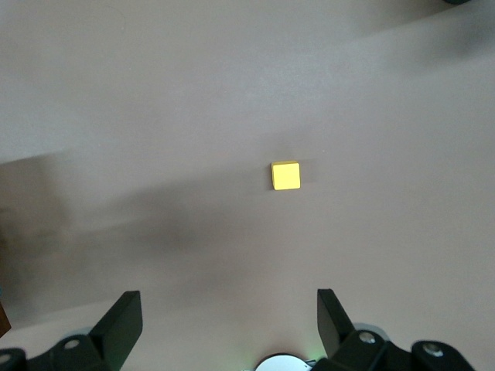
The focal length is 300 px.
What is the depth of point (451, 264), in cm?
66.6
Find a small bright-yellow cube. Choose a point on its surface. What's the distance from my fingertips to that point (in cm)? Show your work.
Where the fingertips would meet: pixel (229, 295), depth ≈ 16.4 cm
Small bright-yellow cube: pixel (286, 177), depth ≈ 57.7 cm
Forward = object depth − fingertip depth = 57.7 − 16.4 = 41.3 cm
Right of the fingertips ≈ 8.2 cm
Down from the fingertips ≈ -7.8 cm
Total distance = √(forward² + right² + down²) = √(41.3² + 8.2² + (-7.8)²) = 42.8 cm
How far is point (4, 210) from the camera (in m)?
0.644
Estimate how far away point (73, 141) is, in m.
0.613
